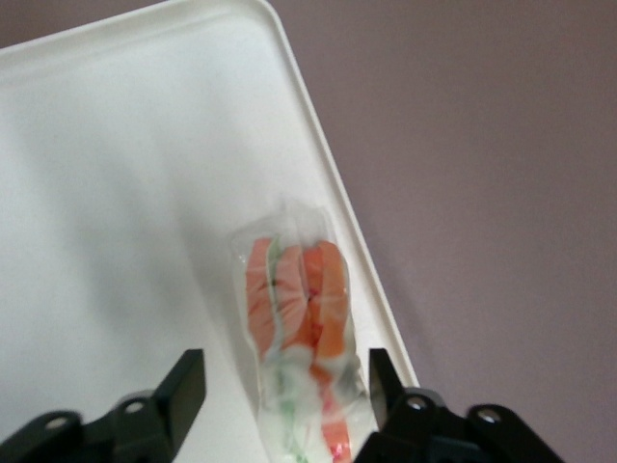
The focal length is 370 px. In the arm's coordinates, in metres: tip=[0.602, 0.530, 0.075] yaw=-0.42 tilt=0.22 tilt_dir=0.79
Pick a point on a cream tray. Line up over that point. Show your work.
Cream tray: at (124, 194)
Going straight down, the gripper lands at: (288, 342)
Gap right in the picture ≈ -0.101 m
Gap up in the picture ≈ 0.084 m
Picture right, in the arm's axes = (cos(yaw), sin(yaw)) = (cos(-0.42), sin(-0.42)) = (0.913, -0.408)
Picture up, in the arm's axes = (-sin(yaw), cos(yaw)) = (0.408, 0.913)
Move = gap right × picture right + gap up × picture up = -0.101 × (0.913, -0.408) + 0.084 × (0.408, 0.913) = (-0.058, 0.118) m
Goal = tip + move = (0.602, 0.530) + (-0.058, 0.118) = (0.544, 0.648) m
Length of the move = √((-0.058)² + 0.118²) = 0.131 m
Lined up to begin with (within 0.02 m)? 0.131 ≥ 0.02, so no
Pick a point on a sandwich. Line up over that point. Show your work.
Sandwich: at (297, 317)
Going straight down, the gripper lands at: (288, 342)
Gap right in the picture ≈ 0.005 m
Gap up in the picture ≈ 0.013 m
Picture right, in the arm's axes = (cos(yaw), sin(yaw)) = (cos(-0.42), sin(-0.42)) = (0.913, -0.408)
Picture up, in the arm's axes = (-sin(yaw), cos(yaw)) = (0.408, 0.913)
Move = gap right × picture right + gap up × picture up = 0.005 × (0.913, -0.408) + 0.013 × (0.408, 0.913) = (0.010, 0.010) m
Goal = tip + move = (0.602, 0.530) + (0.010, 0.010) = (0.612, 0.540) m
Length of the move = √(0.010² + 0.010²) = 0.014 m
Lined up to begin with (within 0.02 m)? 0.014 < 0.02, so yes
